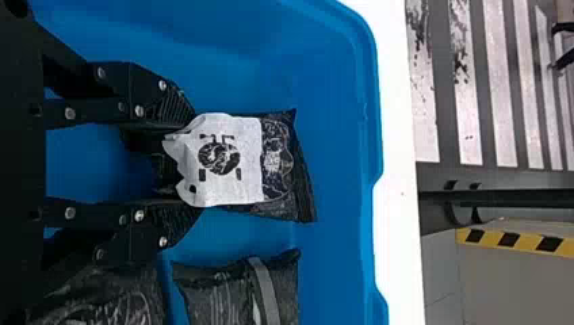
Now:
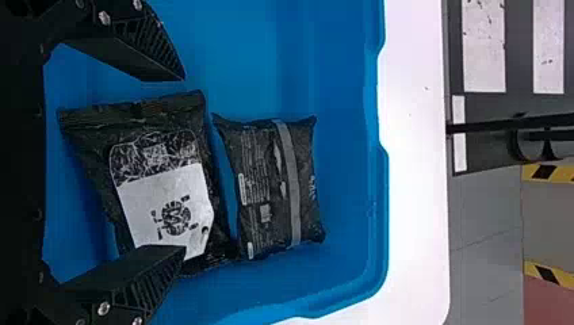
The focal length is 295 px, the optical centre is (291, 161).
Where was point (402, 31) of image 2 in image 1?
[387, 143]
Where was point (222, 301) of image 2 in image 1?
out of view
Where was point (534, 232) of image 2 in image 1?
[470, 294]
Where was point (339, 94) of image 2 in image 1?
[338, 231]
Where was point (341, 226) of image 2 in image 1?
out of view
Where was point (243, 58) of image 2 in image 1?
hidden
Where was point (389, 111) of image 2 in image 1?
[376, 229]
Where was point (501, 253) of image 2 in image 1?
[444, 318]
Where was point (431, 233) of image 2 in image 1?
out of view
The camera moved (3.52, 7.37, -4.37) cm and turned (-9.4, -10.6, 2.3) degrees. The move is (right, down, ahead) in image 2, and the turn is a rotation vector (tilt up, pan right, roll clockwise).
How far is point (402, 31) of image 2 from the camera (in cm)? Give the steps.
Match in image 1: (387, 143)
Lens distortion: small
Without the rotation = (387, 143) rotated by (9.4, 10.6, -2.3) degrees = (454, 84)
Shift in y = 84 − 31 = 53 px
Pixels from centre = 84 − 161 = -77 px
Depth = (focal length × move down − pixels from centre × move ahead) / shift = (295 × 7.37 − (-77) × (-4.37)) / 53 = (2174.15 − 336.49) / 53 = 1837.66 / 53 = 34.7 cm
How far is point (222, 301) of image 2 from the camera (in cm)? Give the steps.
Match in image 1: out of view, so can't triangulate
Estimated depth ≈ 20.4 cm
